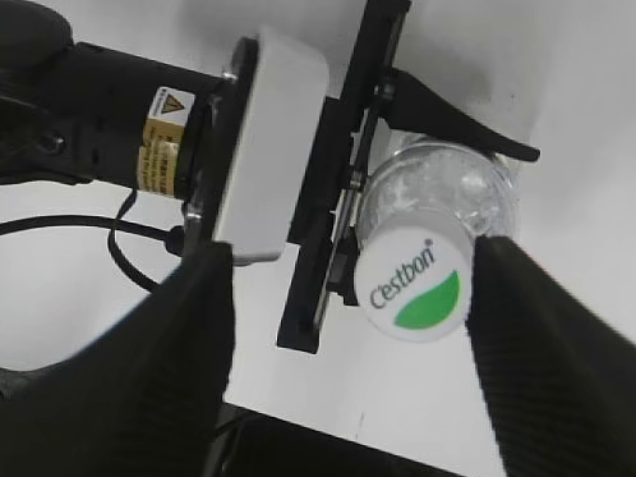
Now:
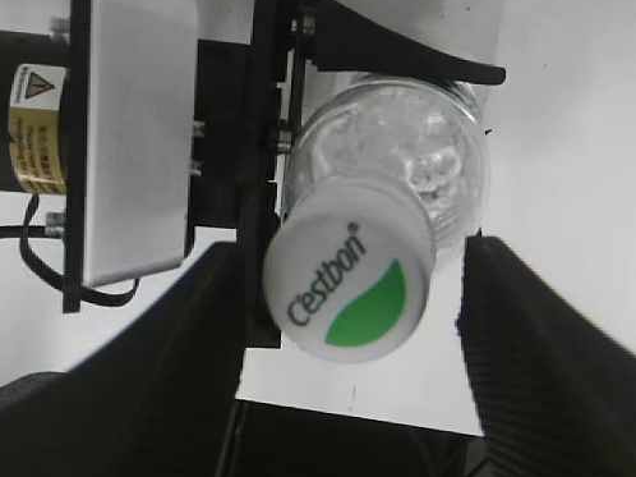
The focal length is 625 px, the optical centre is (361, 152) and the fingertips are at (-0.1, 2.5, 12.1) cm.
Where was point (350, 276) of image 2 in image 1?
[420, 277]
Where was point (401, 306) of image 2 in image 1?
[453, 304]
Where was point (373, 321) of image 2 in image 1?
[432, 312]
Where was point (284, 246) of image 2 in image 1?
[375, 248]
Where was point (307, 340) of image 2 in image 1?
[380, 320]
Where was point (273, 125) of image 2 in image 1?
[348, 166]
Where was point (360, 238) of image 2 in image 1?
[432, 251]
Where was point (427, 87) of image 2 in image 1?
[476, 154]
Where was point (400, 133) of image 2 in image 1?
[454, 186]
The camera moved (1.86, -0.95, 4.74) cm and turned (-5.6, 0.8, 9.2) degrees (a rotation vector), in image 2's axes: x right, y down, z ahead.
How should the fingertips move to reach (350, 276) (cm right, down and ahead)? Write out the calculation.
Match in image 1: (420, 277)
Lens distortion: small
Corrected for the turn = (420, 277) rotated by (5.6, -0.8, -9.2) degrees = (425, 205)
Shift in x = 425 - 350 = 75 px
Pixels from centre = 425 - 361 = 64 px
Depth = (focal length × move right - pixels from centre × move ahead) / shift = (625 × 1.86 - 64 × 4.74) / 75 = (1162.5 - 303.36) / 75 = 859.14 / 75 = 11.5 cm
Right of the camera = (x - centre x) × depth / focal length = (350 - 361) × 11.5 / 625 = -0.2 cm
Down from the camera = (y - centre y) × depth / focal length = (276 - 152) × 11.5 / 625 = 2.3 cm
From the fingertips = (right, down, depth) - fingertips = (-0.2, 2.3, 11.5) - (-0.1, 2.5, 12.1) = (-0.1, -0.2, -0.6) cm
Between the fingers? yes
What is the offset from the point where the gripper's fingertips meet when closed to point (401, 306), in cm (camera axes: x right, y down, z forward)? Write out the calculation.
Match in image 1: (453, 304)
Lens distortion: small
Corrected for the turn = (453, 304) rotated by (5.6, -0.8, -9.2) degrees = (460, 225)
Shift in y = 225 - 306 = -81 px
Pixels from centre = 225 - 152 = 73 px
Depth = (focal length × move down - pixels from centre × move ahead) / shift = (625 × (-0.95) - 73 × 4.74) / (-81) = (-593.75 - 346.02) / (-81) = -939.77 / (-81) = 11.6 cm
Right of the camera = (x - centre x) × depth / focal length = (401 - 361) × 11.6 / 625 = 0.7 cm
Down from the camera = (y - centre y) × depth / focal length = (306 - 152) × 11.6 / 625 = 2.9 cm
From the fingertips = (right, down, depth) - fingertips = (0.7, 2.9, 11.6) - (-0.1, 2.5, 12.1) = (0.8, 0.4, -0.5) cm
Between the fingers? yes
